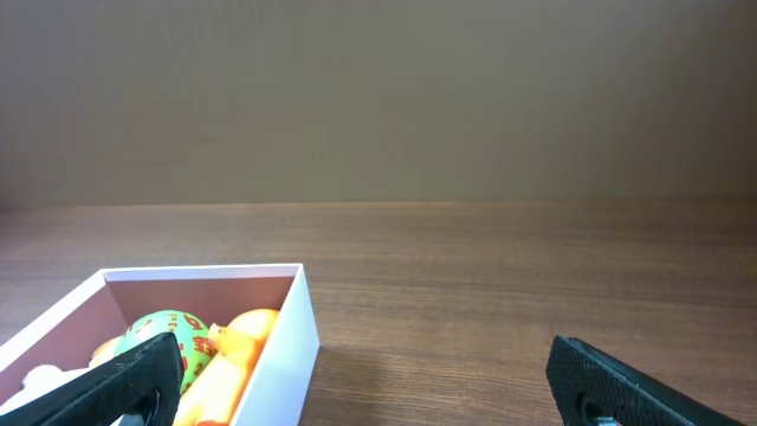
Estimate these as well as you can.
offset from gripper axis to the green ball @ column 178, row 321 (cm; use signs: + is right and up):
(-14.2, -11.4)
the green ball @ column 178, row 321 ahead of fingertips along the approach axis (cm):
14.3
